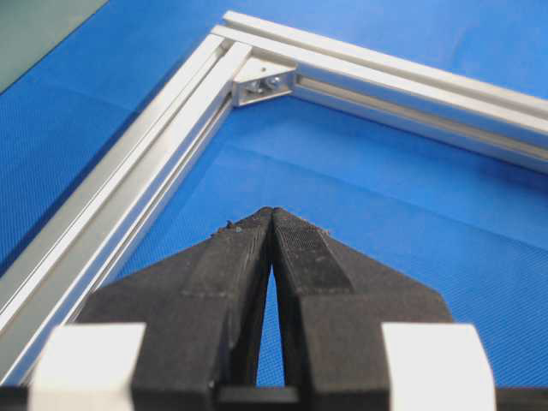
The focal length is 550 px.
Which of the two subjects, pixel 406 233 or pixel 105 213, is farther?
pixel 406 233

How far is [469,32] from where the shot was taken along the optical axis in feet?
1.296

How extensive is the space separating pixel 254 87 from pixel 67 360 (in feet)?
0.906

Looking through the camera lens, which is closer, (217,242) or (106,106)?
(217,242)

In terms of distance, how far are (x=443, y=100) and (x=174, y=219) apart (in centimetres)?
15.8

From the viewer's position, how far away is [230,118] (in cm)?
31.9

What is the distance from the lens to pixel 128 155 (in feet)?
0.880

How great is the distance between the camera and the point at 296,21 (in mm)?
392

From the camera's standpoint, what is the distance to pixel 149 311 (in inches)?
2.49

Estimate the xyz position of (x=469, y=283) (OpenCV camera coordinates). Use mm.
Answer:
(95, 38, 252)

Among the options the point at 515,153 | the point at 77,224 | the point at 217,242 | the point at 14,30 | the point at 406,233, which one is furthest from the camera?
the point at 14,30

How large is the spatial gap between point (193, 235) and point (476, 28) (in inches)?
10.83

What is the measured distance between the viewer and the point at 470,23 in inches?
15.89

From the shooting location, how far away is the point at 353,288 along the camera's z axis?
69 millimetres

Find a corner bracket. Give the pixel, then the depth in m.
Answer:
(261, 81), 0.317 m

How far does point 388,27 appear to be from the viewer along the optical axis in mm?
393

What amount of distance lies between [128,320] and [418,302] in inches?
1.32

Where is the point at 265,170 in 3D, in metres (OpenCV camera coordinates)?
(0.000, -0.017, 0.292)
